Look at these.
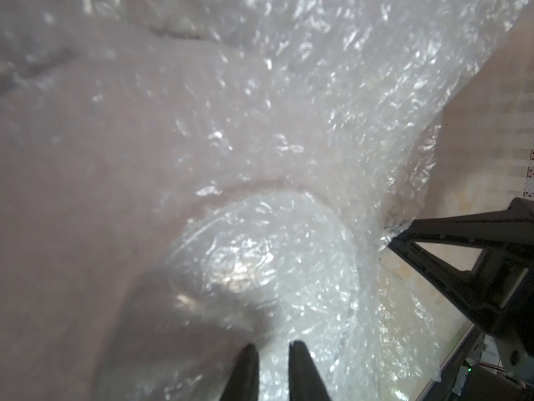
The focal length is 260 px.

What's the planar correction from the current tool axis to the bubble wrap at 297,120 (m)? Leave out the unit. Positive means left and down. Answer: (-0.010, -0.072)
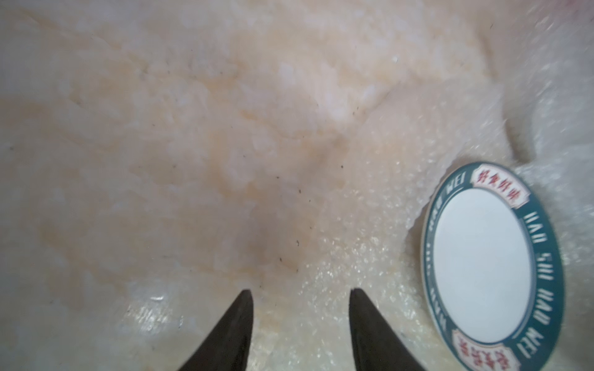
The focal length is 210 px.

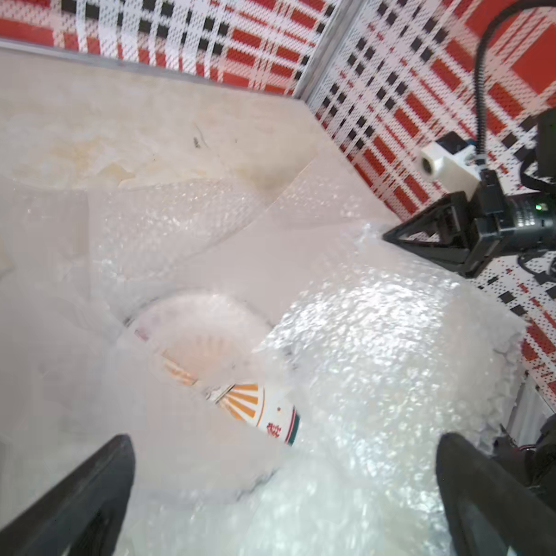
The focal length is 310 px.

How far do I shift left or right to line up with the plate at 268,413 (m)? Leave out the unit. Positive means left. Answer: 0.014
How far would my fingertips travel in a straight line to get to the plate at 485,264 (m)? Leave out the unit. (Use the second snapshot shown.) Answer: 0.209
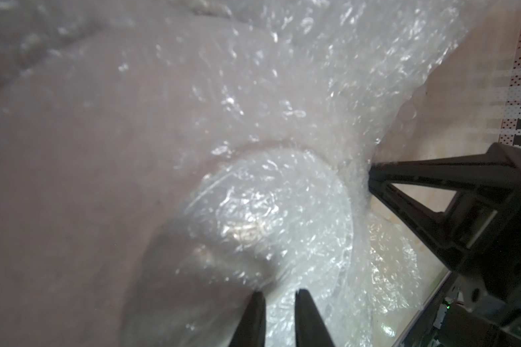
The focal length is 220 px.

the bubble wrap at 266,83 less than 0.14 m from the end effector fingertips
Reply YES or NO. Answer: YES
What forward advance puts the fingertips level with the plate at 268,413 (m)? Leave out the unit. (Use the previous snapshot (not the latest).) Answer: 0.152
